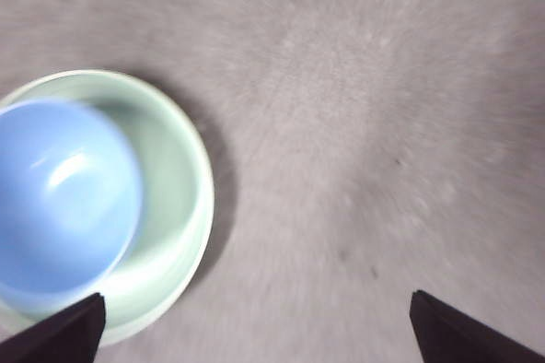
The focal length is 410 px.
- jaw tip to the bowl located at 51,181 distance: 254 mm
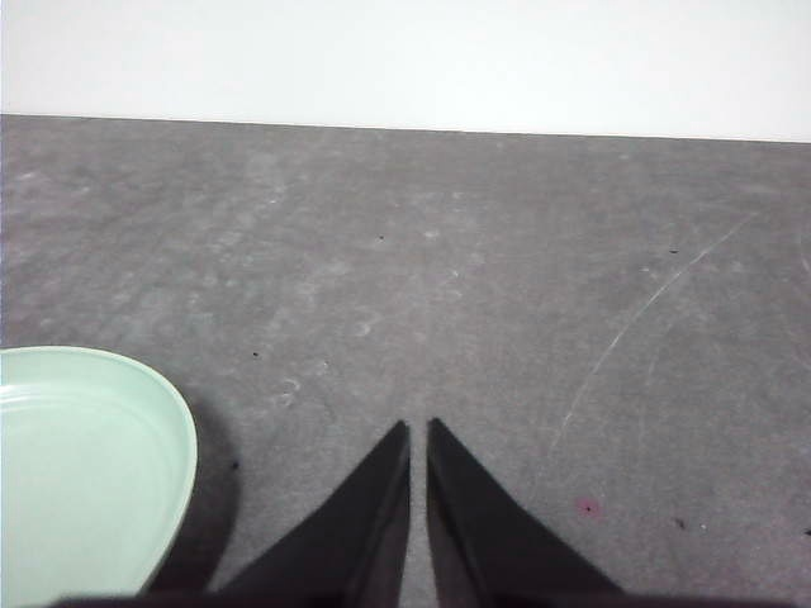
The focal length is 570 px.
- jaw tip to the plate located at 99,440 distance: 219 mm
